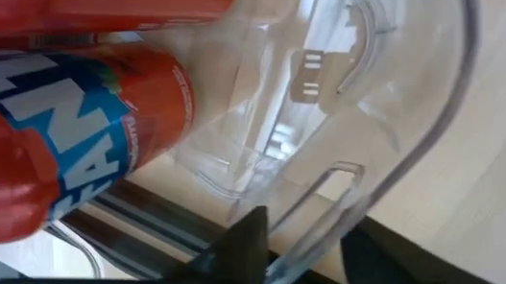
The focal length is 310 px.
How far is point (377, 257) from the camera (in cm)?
7.3
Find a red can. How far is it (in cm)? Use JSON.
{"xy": [69, 114], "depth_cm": 11.3}
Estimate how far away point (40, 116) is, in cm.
10.5
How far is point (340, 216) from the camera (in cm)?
20.3
